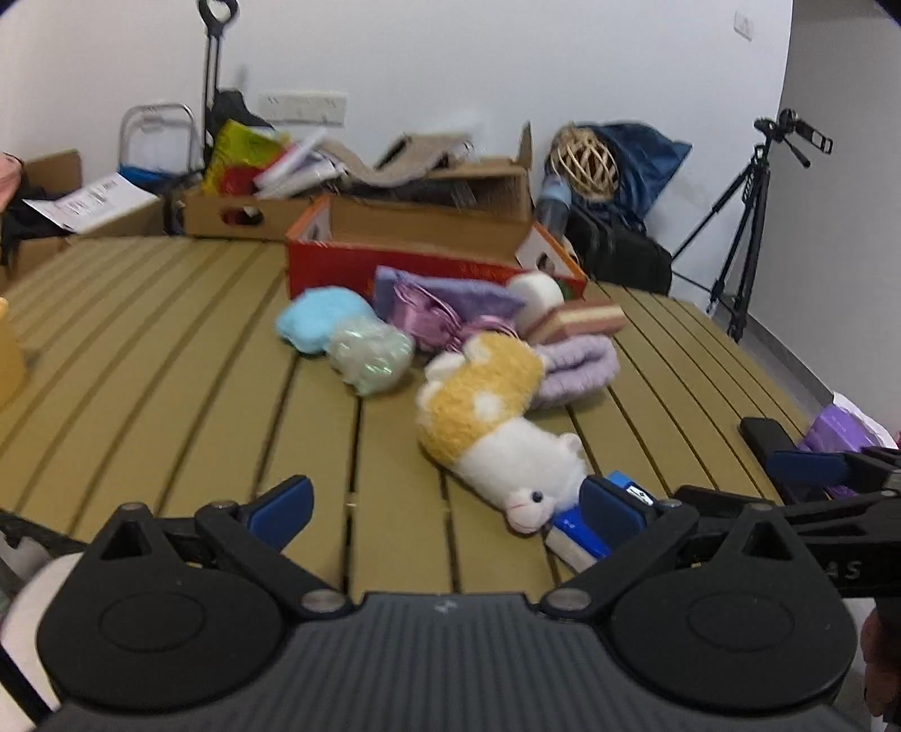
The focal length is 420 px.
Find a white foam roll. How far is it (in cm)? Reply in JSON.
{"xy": [536, 289], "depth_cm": 37.9}
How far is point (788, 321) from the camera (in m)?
1.794
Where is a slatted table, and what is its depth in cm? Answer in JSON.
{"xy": [169, 348], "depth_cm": 31.7}
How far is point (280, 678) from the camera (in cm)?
4.0
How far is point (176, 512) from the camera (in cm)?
19.6
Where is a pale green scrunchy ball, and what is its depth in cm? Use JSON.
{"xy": [369, 351], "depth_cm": 29.2}
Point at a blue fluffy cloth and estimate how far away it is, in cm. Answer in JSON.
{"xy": [320, 318], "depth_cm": 33.8}
